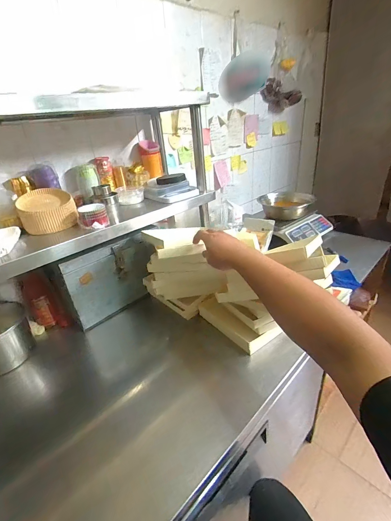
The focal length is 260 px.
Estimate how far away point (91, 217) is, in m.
0.728
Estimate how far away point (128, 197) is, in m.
0.954
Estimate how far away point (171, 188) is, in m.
0.936
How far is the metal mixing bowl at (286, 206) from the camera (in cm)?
132.8
